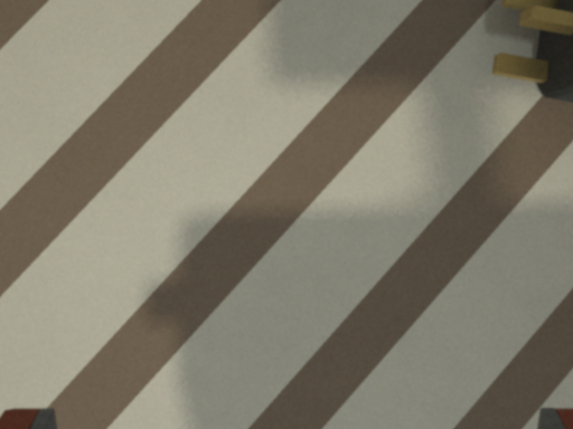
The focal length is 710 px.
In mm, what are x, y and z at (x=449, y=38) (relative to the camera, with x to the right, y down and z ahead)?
(53, -58, 231)

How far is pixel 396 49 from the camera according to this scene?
0.228 m

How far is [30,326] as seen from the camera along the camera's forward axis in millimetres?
214

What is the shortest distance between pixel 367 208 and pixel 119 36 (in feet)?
0.312

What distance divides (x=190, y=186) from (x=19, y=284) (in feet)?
0.196

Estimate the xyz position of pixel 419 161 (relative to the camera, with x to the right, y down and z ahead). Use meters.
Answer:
(0.043, -0.017, 0.230)

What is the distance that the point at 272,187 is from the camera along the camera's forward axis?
0.734ft

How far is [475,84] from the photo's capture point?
0.232 m

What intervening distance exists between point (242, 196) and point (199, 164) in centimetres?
1.7

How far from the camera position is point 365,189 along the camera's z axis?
0.228 meters

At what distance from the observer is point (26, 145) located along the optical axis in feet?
0.698

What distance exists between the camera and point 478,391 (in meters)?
0.235

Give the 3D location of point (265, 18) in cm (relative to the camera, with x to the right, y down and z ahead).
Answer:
(-0.7, -6.2, 22.2)

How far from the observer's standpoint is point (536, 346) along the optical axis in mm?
237

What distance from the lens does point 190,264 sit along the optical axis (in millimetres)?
221
